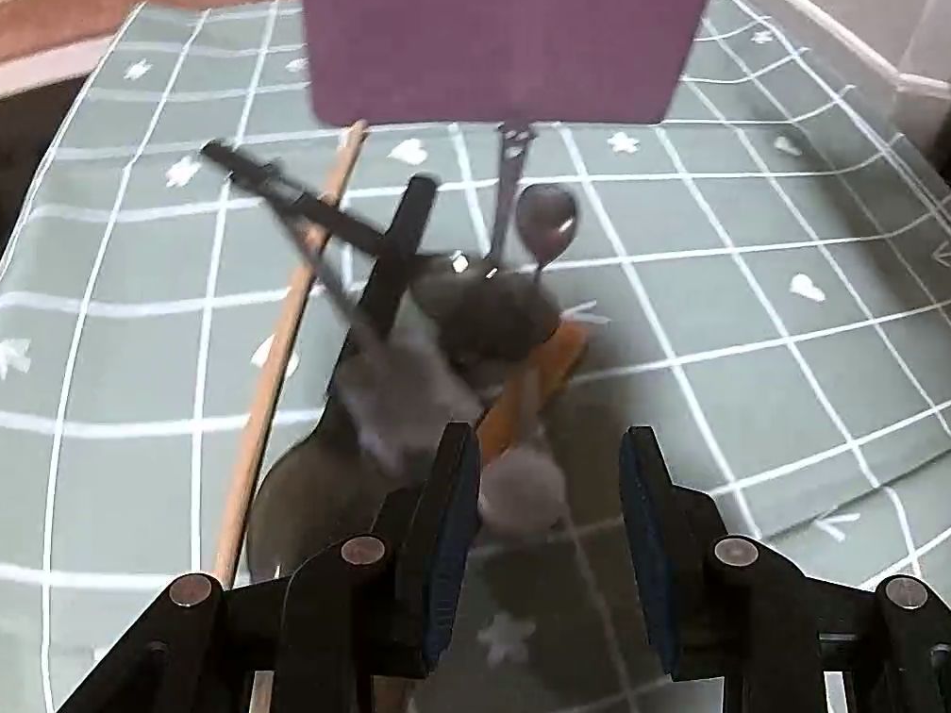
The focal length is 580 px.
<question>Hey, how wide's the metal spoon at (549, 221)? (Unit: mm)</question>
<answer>22 millimetres</answer>
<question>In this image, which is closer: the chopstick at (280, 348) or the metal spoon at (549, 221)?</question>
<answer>The chopstick</answer>
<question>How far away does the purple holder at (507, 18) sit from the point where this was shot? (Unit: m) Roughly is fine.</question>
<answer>0.22 metres</answer>
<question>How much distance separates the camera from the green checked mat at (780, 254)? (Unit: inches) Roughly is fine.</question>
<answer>9 inches</answer>
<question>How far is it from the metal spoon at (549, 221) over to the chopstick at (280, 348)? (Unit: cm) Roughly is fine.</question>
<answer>11 centimetres</answer>
